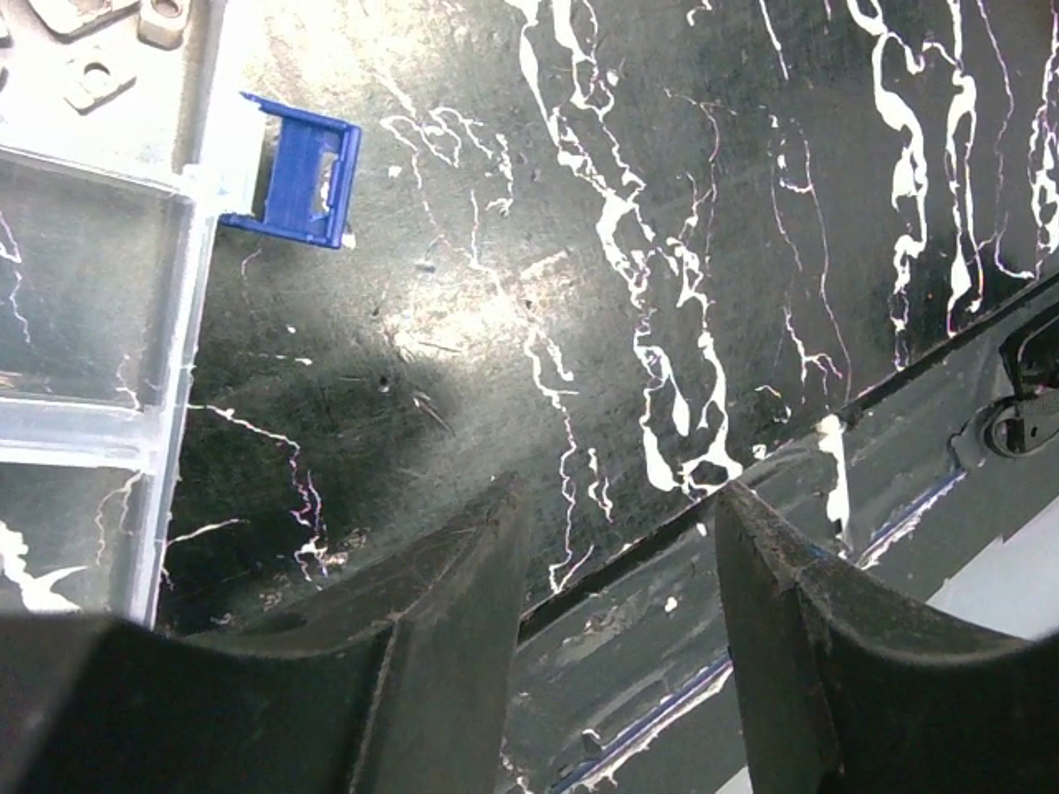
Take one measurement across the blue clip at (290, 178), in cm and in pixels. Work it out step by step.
Actual size ~ 2.6 cm
Endpoints: (279, 238), (304, 111)
Size in the image = sqrt((304 - 279)**2 + (238 - 111)**2) = 129 px
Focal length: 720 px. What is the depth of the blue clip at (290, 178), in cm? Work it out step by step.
Depth = focal length * actual size / size in the image = 720 * 2.6 / 129 = 14.5 cm
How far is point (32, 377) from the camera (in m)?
0.15
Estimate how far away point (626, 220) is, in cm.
22.3
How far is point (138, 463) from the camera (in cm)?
12.9
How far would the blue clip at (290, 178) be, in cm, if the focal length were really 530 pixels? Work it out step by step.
Depth = focal length * actual size / size in the image = 530 * 2.6 / 129 = 10.7 cm
